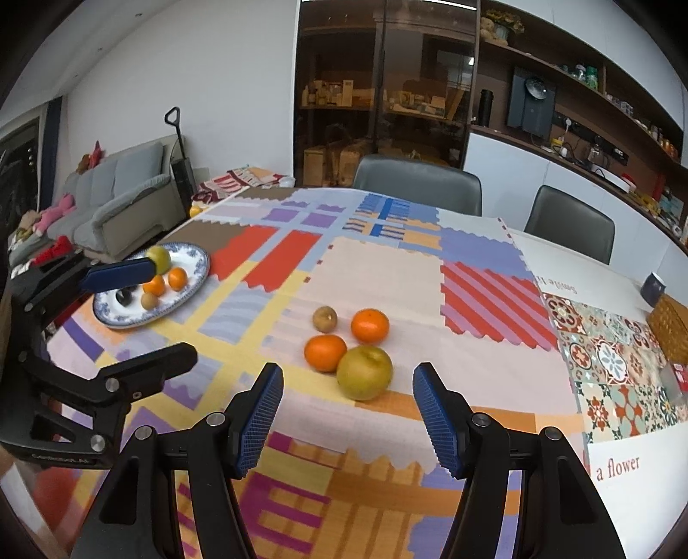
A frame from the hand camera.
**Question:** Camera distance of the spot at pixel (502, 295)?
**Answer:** 36.5 cm.

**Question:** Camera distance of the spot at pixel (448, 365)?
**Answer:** 26.3 cm.

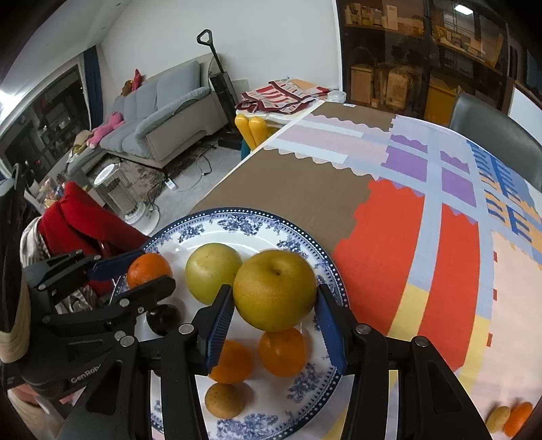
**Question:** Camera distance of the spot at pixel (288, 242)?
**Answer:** 17.8 cm.

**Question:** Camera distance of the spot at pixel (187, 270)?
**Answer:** 14.0 cm.

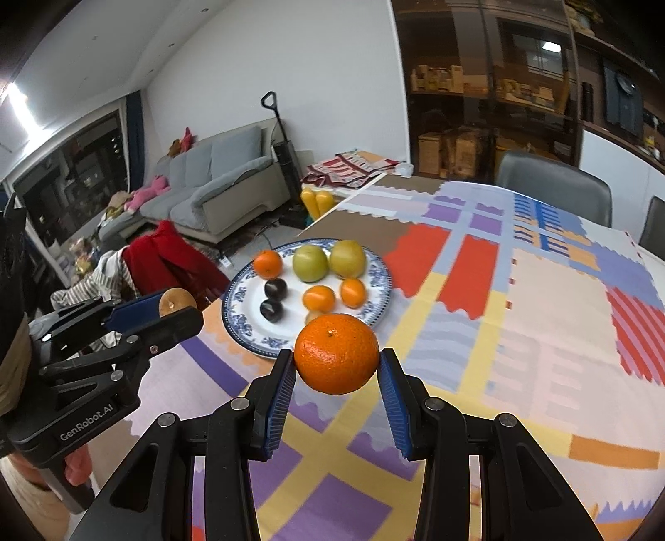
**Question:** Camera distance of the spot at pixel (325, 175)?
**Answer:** 128.0 cm.

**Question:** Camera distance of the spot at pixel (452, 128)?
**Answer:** 101.4 cm.

